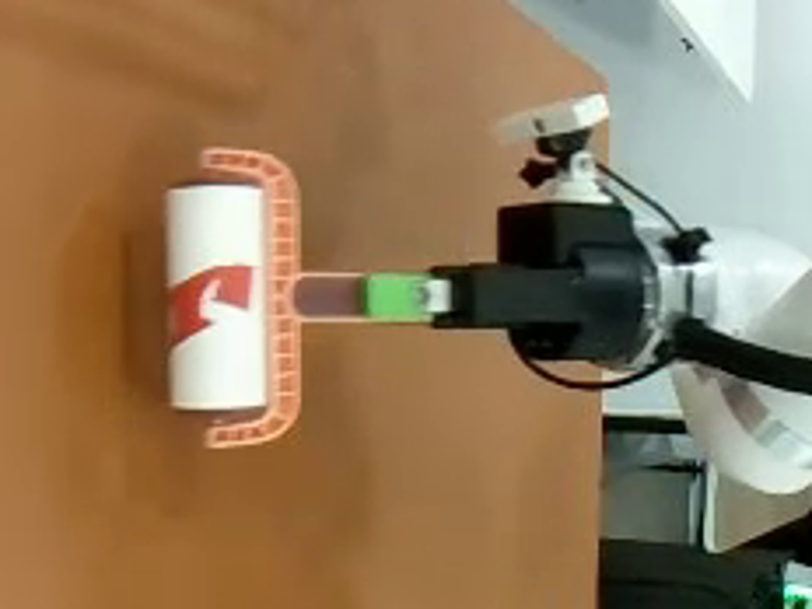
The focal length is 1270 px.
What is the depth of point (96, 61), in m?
0.52
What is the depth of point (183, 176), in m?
0.60
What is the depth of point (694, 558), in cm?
207.5
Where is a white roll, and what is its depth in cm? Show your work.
Location: (215, 222)
Edges: (214, 186), (219, 407)
Span in pixels = √((219 - 214)² + (407 - 186)²) = 221 px
Real span ≈ 9.7 cm
Depth = focal length × real span / span in pixels = 1270 × 9.7 / 221 = 55.7 cm
